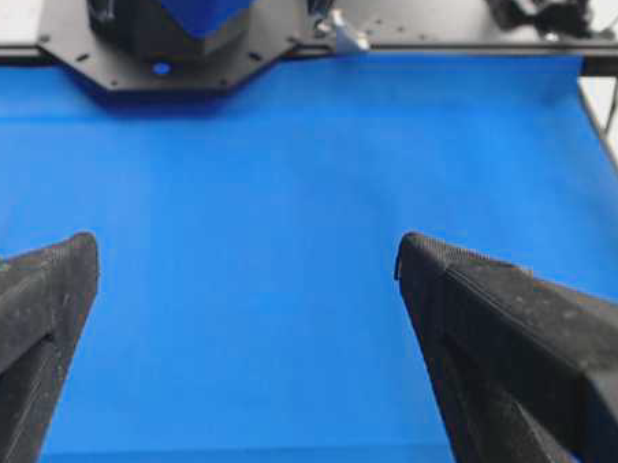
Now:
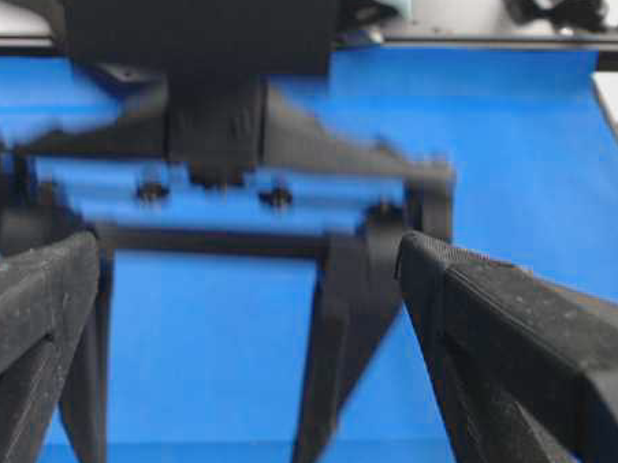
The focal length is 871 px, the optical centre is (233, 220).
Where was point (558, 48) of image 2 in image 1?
[543, 53]
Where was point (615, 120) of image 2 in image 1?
[601, 125]
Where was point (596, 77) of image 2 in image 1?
[582, 82]
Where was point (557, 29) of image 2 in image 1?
[542, 34]
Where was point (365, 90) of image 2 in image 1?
[352, 97]
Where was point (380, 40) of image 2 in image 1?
[366, 47]
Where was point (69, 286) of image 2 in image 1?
on the gripper
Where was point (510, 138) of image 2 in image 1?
[496, 143]
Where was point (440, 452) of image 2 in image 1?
[429, 455]
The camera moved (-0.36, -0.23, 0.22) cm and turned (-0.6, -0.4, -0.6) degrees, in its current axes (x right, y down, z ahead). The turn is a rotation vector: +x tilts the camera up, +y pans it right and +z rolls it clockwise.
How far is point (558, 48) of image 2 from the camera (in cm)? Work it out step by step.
Same point in image 1: (543, 53)
Lens distortion: small
Without the rotation = (543, 53) rotated by (0.6, 0.4, 0.6) degrees = (552, 46)
Disparity in x = 552 - 558 = -6 px, too small to triangulate
Depth: about 65.7 cm
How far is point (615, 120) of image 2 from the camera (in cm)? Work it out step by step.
Same point in image 1: (601, 125)
Lens distortion: small
Without the rotation = (601, 125) rotated by (0.6, 0.4, 0.6) degrees = (610, 119)
Disparity in x = 610 - 615 = -5 px, too small to triangulate
Depth: about 63.2 cm
